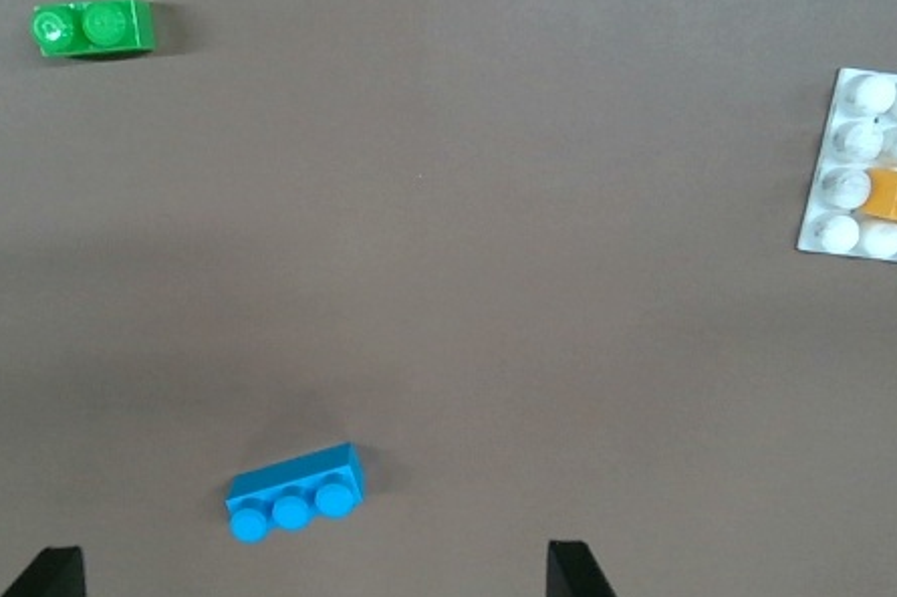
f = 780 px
**Is it a move to the right to line the TCP up with the green brick? Return a boolean.**
false

**vertical gripper-frame offset to the green brick, in millimeters?**
up 178

**distance camera the green brick
Answer in millimeters.**
477

